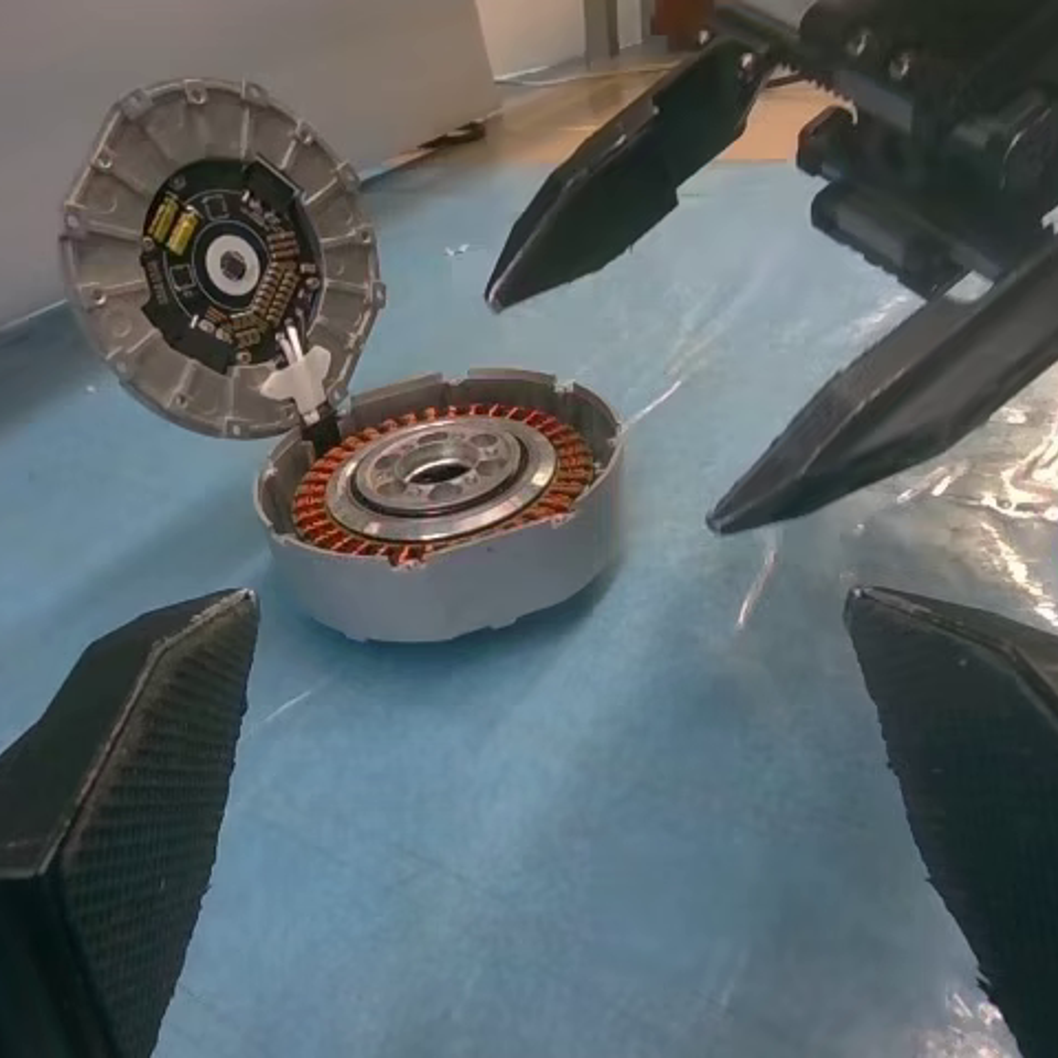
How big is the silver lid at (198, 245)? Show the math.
Actual size ≈ 8.6 cm
Endpoints: (76, 184), (369, 331)
Apparent size = √((369 - 76)² + (331 - 184)²) = 328 px
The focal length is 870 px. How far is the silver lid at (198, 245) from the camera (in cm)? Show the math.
Depth = focal length · actual size / apparent size = 870 · 8.6 / 328 = 22.8 cm
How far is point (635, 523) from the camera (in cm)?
23.9
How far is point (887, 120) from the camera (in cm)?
15.6
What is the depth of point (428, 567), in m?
0.189
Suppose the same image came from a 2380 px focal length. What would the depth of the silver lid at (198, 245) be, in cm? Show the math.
Depth = focal length · actual size / apparent size = 2380 · 8.6 / 328 = 62.4 cm
